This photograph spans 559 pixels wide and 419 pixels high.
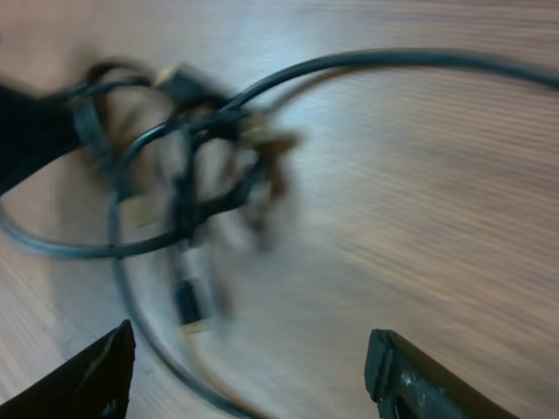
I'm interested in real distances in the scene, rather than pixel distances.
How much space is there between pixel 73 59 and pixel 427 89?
0.821 ft

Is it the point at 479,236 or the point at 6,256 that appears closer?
the point at 479,236

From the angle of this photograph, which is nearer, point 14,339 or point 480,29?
point 480,29

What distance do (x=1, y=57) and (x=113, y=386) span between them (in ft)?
1.23

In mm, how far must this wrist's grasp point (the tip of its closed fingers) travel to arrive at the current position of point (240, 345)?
103

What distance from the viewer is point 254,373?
0.19m

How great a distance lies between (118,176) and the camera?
0.24 m

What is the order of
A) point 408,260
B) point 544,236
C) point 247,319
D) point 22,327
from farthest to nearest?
point 22,327 → point 247,319 → point 408,260 → point 544,236

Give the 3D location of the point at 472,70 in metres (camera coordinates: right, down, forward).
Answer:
(0.072, -0.052, 0.145)

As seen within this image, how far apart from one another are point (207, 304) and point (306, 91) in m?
0.12

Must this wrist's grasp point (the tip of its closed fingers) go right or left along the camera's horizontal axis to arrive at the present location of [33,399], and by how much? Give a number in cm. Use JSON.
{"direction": "left", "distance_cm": 3.3}

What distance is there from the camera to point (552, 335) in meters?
0.13

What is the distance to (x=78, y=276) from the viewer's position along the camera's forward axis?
10.16 inches

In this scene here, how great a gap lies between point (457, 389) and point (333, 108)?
5.11 inches

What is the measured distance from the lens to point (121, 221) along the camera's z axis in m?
0.24

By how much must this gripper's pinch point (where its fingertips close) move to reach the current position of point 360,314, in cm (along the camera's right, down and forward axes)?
(4.0, 1.0, 6.8)

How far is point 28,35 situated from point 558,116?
371 mm

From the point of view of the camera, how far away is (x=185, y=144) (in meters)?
0.21

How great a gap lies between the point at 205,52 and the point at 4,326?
0.29m

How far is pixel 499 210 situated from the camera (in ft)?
0.46

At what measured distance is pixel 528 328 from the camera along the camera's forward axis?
0.441ft

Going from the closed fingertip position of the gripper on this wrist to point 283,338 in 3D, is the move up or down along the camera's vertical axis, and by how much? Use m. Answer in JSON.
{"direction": "down", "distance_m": 0.026}

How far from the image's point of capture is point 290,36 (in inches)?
7.21

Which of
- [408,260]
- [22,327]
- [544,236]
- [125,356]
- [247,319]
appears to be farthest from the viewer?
[22,327]

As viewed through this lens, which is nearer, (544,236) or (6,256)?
(544,236)

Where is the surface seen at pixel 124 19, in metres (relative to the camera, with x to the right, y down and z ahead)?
(-0.104, -0.127, 0.244)

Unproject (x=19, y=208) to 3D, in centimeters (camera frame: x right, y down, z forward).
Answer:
(-21.8, 0.0, 30.1)
